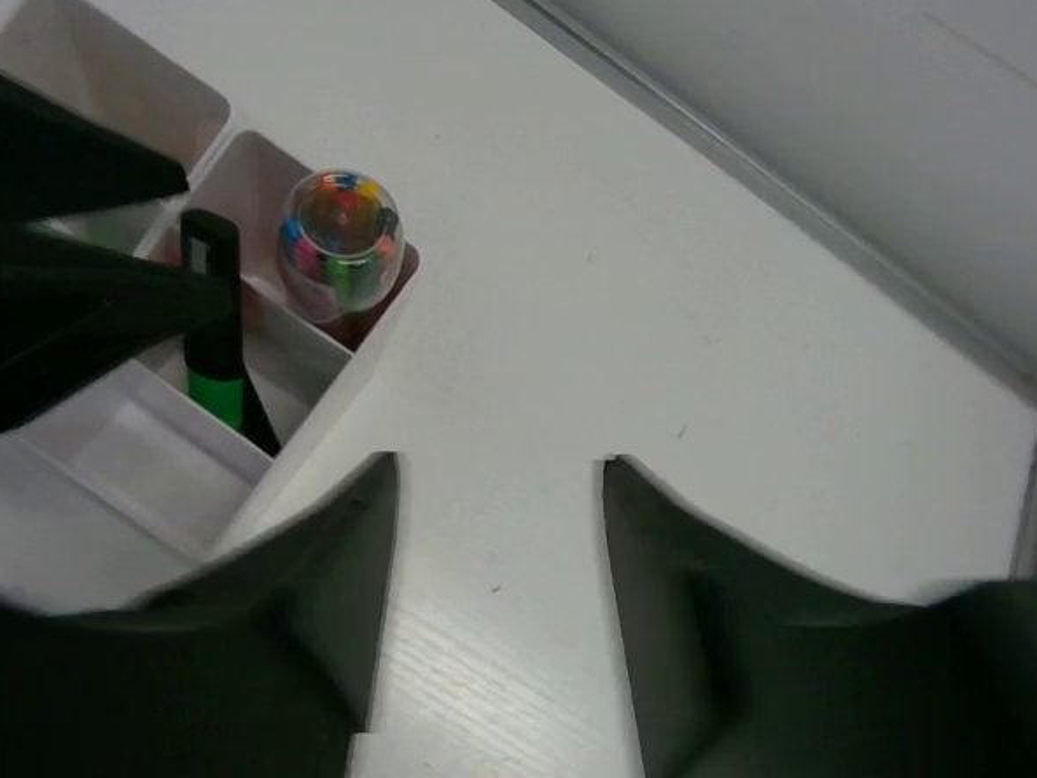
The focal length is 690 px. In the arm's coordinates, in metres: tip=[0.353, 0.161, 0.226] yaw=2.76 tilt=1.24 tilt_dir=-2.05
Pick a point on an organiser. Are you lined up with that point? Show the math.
Organiser: pixel (84, 507)
Going straight down, the gripper lands at: (368, 566)
Gap right in the image: about -0.141 m
Gap up in the image: about 0.024 m
Image right, in the arm's axes = (cos(yaw), sin(yaw)) = (cos(2.76), sin(2.76)) = (-0.928, 0.372)
Image up, in the arm's axes = (-sin(yaw), cos(yaw)) = (-0.372, -0.928)
Move = gap right * image right + gap up * image up = -0.141 * (-0.928, 0.372) + 0.024 * (-0.372, -0.928) = (0.122, -0.075) m
Target = tip + move = (0.353, 0.161) + (0.122, -0.075) = (0.475, 0.086) m
Distance to move = sqrt(0.122^2 + (-0.075)^2) = 0.143 m
Lined up (within 0.02 m)? 0.143 >= 0.02, so no
